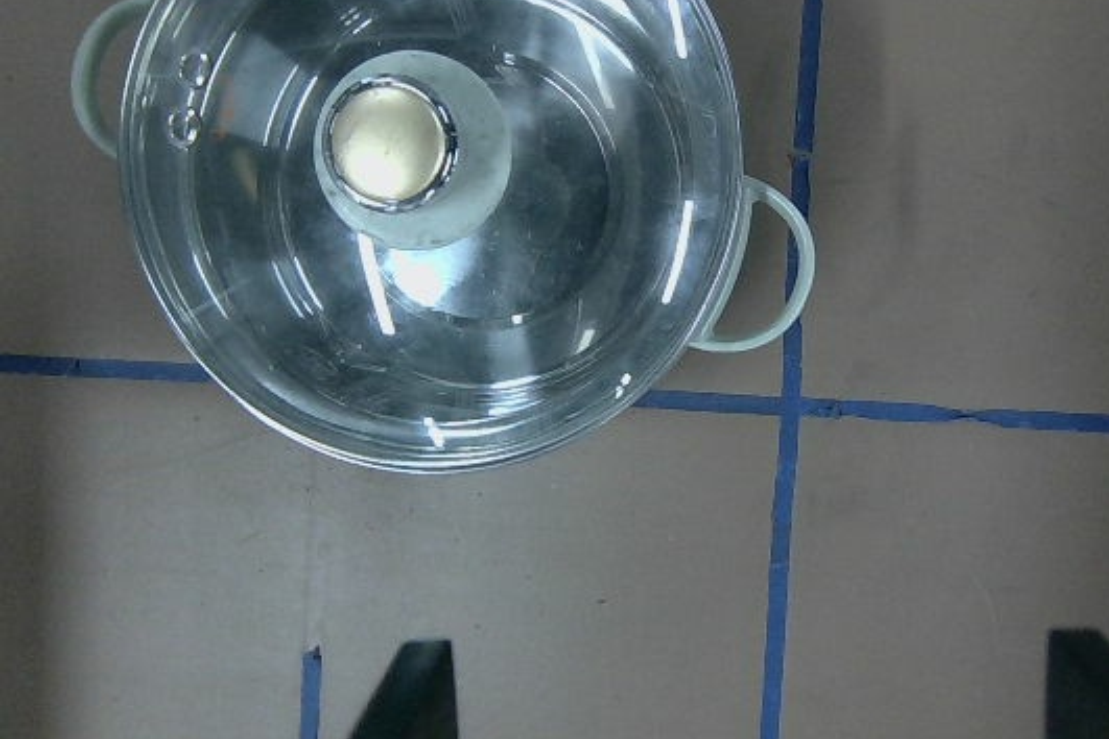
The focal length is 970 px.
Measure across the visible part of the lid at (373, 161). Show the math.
Actual size: about 24.1 cm
Edges: (131, 214), (731, 85)
Apparent size = sqrt((731 - 131)^2 + (214 - 85)^2) = 614 px
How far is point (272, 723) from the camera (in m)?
0.515
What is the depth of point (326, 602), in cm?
51.4
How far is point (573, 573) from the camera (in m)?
0.512
